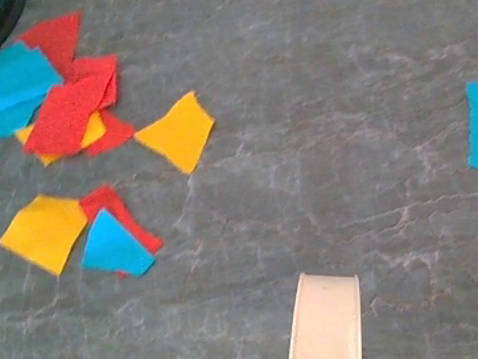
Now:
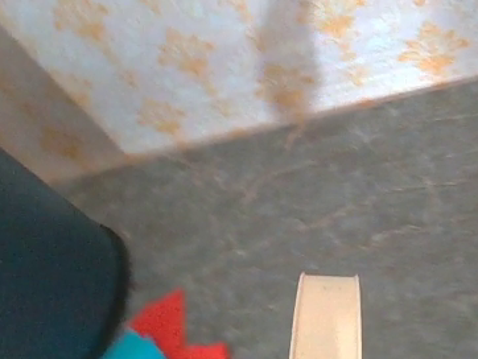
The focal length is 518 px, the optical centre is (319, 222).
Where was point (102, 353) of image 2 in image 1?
out of view
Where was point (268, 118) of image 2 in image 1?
out of view
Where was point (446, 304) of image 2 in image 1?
[337, 51]
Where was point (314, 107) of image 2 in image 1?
out of view
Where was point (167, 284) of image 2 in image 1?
[65, 6]
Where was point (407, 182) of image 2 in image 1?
out of view
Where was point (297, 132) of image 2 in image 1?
out of view
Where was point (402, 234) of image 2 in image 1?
out of view
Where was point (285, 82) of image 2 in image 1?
out of view
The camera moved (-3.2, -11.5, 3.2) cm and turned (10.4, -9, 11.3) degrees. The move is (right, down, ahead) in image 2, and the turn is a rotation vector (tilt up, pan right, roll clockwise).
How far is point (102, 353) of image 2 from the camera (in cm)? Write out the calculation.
In image 1: out of view, so can't triangulate
Estimated depth: about 42.8 cm
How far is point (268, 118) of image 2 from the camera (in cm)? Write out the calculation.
In image 1: out of view, so can't triangulate
Estimated depth: about 52.6 cm
